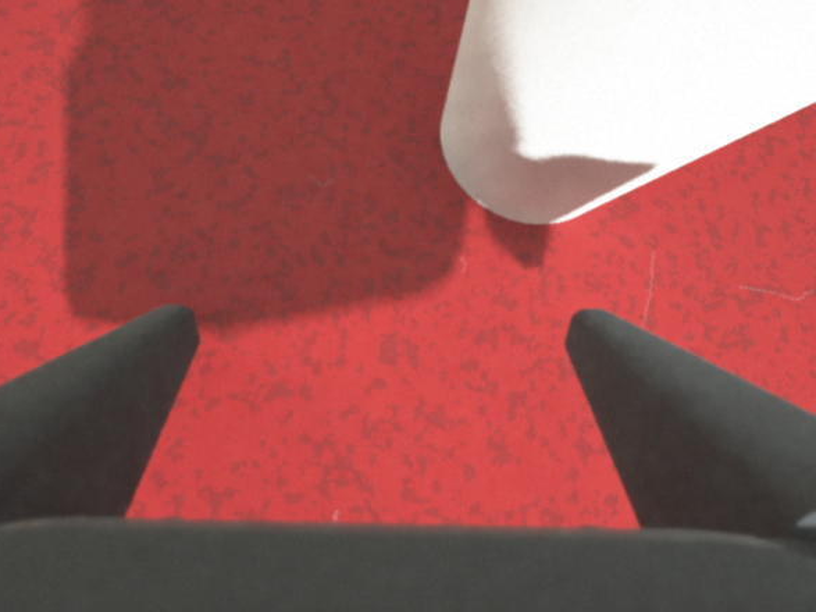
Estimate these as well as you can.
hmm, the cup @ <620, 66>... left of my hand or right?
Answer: right
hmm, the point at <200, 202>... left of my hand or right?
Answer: left
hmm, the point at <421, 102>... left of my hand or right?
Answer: right
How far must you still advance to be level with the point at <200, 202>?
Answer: 27 millimetres
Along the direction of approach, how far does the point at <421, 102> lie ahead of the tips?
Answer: 55 millimetres
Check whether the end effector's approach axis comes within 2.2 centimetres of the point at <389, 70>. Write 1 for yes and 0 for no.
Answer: 0
